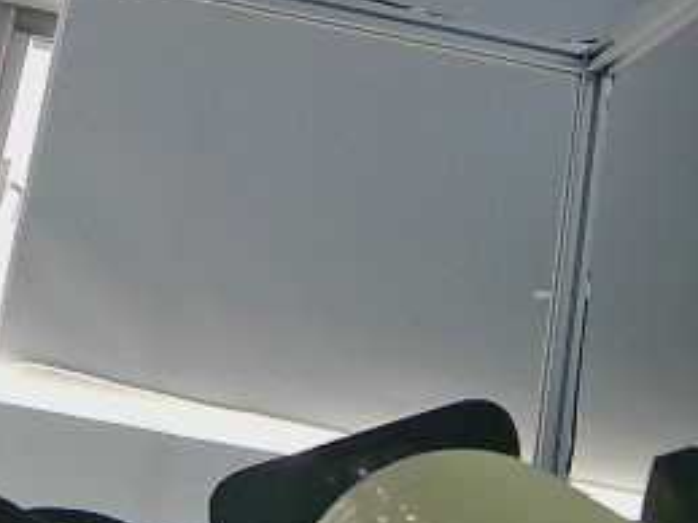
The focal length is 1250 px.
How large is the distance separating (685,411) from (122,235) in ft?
4.056

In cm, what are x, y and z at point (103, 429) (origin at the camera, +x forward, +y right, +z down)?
(235.2, -46.0, 31.6)

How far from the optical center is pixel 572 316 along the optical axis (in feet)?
4.531

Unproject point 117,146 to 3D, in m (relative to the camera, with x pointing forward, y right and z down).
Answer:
(2.525, -0.473, -0.233)

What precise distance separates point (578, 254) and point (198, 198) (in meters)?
1.281

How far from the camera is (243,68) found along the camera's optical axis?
8.486 ft

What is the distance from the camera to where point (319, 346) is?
2.562 metres

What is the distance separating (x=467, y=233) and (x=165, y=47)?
2.420ft

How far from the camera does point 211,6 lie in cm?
258.7

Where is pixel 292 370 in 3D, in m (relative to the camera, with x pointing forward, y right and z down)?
(2.545, -0.115, 0.218)

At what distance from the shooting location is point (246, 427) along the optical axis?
2477 millimetres

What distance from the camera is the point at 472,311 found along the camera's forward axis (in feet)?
8.635

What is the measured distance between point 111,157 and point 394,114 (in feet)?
1.964

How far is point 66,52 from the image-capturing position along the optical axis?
2.526 metres

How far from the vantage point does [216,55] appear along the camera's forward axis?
8.464 ft

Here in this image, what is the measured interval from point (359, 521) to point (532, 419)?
95.91 inches

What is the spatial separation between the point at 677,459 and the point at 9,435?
2.093 m

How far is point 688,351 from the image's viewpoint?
2.757 metres
